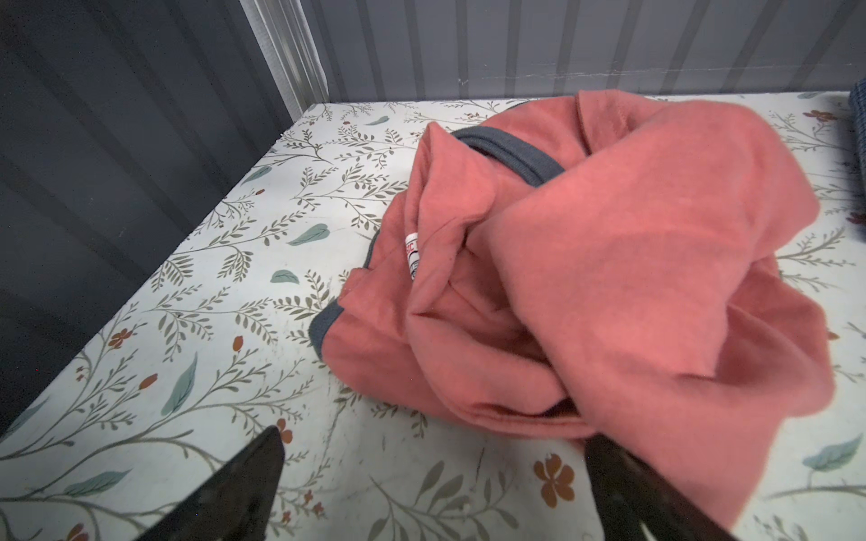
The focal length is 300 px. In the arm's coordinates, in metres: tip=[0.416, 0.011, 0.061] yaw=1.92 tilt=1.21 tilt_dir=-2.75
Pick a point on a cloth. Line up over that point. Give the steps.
Cloth: pixel (596, 305)
Spot straight below the gripper: (443, 477)
Error right in the picture ≈ 0.053 m
Error up in the picture ≈ 0.026 m
Picture right, in the arm's axes = (cos(yaw), sin(yaw)) = (cos(1.92), sin(1.92)) = (-0.342, 0.940)
Picture up, in the arm's axes = (-sin(yaw), cos(yaw)) = (-0.940, -0.342)
Move = error right · picture right + error up · picture up = 0.053 · (-0.342, 0.940) + 0.026 · (-0.940, -0.342) = (-0.043, 0.041) m
Target = tip + move = (0.416, 0.011) + (-0.043, 0.041) = (0.373, 0.052) m
Length of the move = √((-0.043)² + 0.041²) = 0.059 m
Lined up before the move (within 0.02 m)? 0.059 ≥ 0.02, so no
